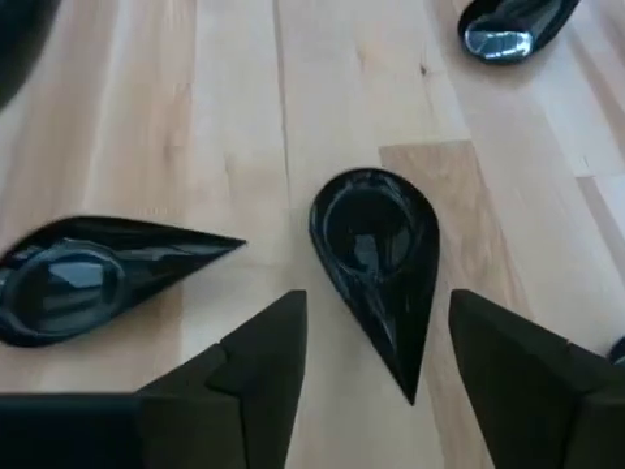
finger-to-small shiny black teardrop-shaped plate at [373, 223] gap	7 cm
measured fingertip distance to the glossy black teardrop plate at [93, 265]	11 cm
